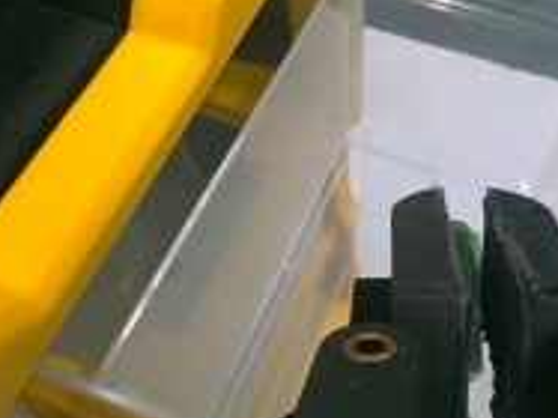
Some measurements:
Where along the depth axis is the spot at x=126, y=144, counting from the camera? The spot at x=126, y=144 appears at a camera distance of 11.2 cm.
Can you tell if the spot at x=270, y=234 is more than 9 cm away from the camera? Yes
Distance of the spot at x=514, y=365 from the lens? The spot at x=514, y=365 has a depth from the camera of 7.9 cm.
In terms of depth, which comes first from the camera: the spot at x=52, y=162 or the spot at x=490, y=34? Comparing the spot at x=52, y=162 and the spot at x=490, y=34, the smaller distance from the camera belongs to the spot at x=52, y=162.
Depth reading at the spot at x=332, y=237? Relative to the camera, the spot at x=332, y=237 sits at a depth of 30.1 cm.
